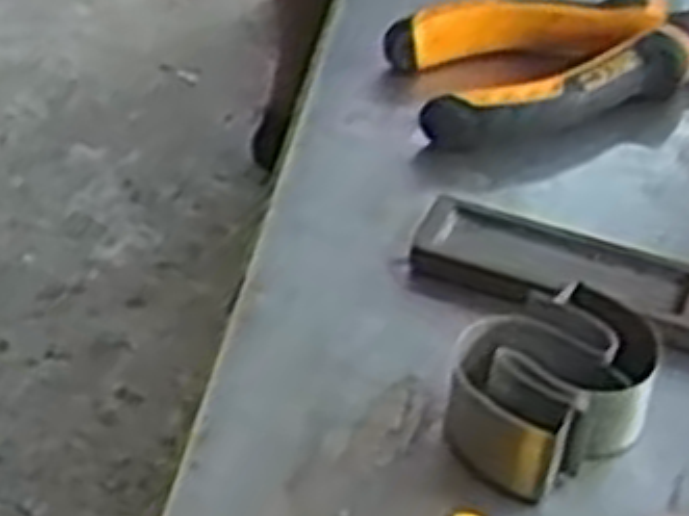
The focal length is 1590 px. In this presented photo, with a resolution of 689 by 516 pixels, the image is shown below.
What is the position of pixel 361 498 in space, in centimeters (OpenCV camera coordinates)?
(0.4, 6.3, 41.9)

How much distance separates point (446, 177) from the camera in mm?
513

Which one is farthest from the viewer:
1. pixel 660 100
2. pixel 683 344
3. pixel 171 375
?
pixel 171 375

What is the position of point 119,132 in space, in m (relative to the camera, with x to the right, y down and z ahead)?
(-0.236, -0.132, 1.667)

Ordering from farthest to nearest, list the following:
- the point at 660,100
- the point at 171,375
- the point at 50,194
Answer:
the point at 50,194
the point at 171,375
the point at 660,100

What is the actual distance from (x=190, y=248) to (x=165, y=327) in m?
0.12

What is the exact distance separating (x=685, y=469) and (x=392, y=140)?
6.07 inches

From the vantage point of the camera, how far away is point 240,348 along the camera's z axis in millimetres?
455

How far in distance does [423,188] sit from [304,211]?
40 millimetres

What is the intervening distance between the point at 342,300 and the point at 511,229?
56mm

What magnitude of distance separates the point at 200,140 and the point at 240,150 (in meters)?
0.06

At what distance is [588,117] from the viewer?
53.0 cm

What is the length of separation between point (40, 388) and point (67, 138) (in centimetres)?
33.8

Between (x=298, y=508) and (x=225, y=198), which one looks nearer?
(x=298, y=508)

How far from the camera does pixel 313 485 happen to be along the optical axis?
0.42 m

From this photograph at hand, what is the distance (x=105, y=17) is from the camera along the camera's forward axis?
185.6 cm

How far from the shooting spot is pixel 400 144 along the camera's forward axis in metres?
0.53

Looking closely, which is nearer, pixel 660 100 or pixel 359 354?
pixel 359 354

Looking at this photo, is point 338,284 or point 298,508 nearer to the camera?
point 298,508

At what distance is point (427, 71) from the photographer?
0.55 meters

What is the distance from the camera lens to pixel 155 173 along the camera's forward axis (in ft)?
5.34

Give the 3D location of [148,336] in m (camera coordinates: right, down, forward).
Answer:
(-0.184, 0.073, 1.488)

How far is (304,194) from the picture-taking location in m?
0.51
